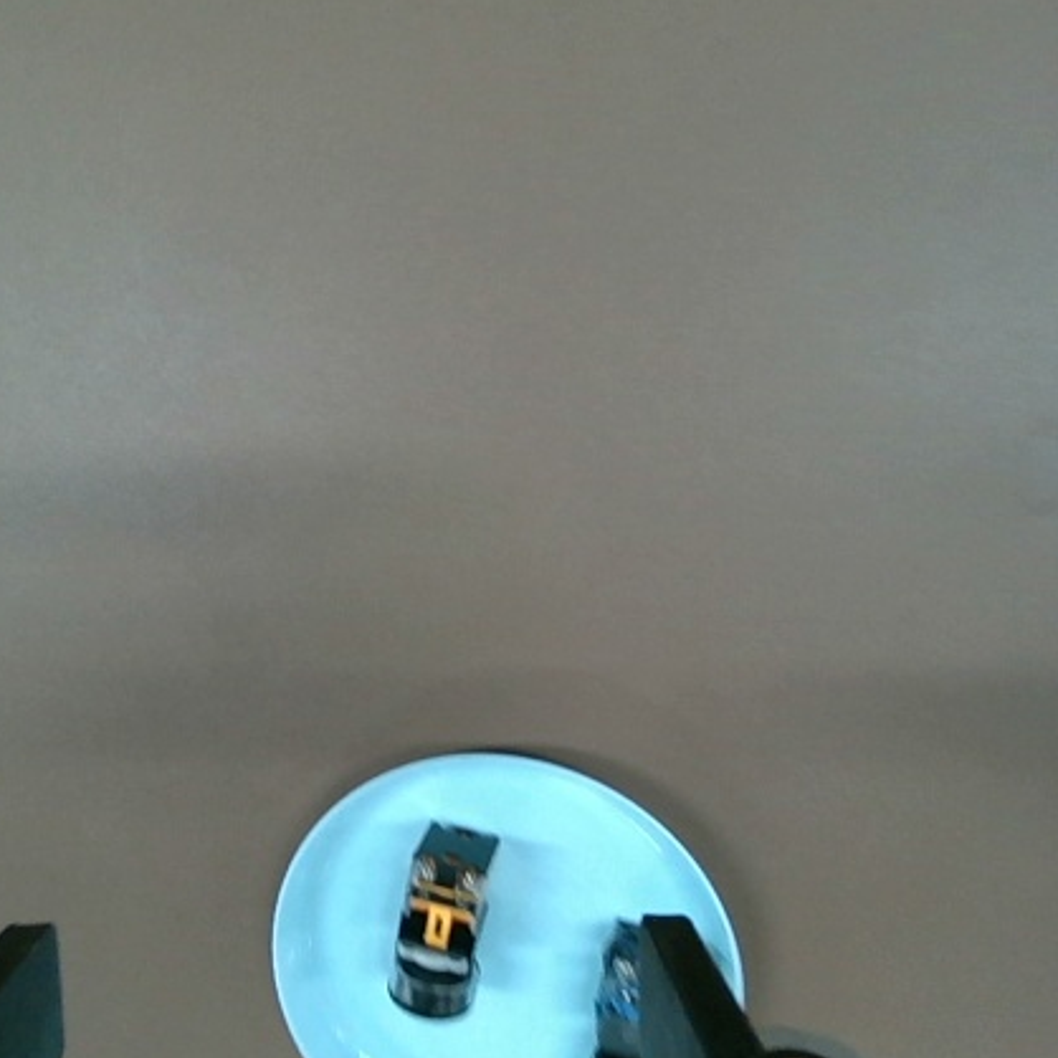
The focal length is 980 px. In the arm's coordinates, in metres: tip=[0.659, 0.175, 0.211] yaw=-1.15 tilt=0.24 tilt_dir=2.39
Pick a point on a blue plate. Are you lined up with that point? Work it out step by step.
Blue plate: pixel (363, 965)
Spot straight below the gripper: (520, 627)
Gap right in the image ~ -0.064 m
Gap up in the image ~ -0.145 m
Image right, in the arm's axes = (cos(yaw), sin(yaw)) = (cos(-1.15), sin(-1.15)) = (0.408, -0.913)
Image up, in the arm's axes = (-sin(yaw), cos(yaw)) = (0.913, 0.408)
Move = gap right * image right + gap up * image up = -0.064 * (0.408, -0.913) + (-0.145) * (0.913, 0.408) = (-0.158, -0.001) m
Target = tip + move = (0.659, 0.175) + (-0.158, -0.001) = (0.501, 0.174) m
Distance to move = sqrt((-0.158)**2 + (-0.001)**2) = 0.158 m
Lined up (within 0.02 m)? 0.158 >= 0.02, so no
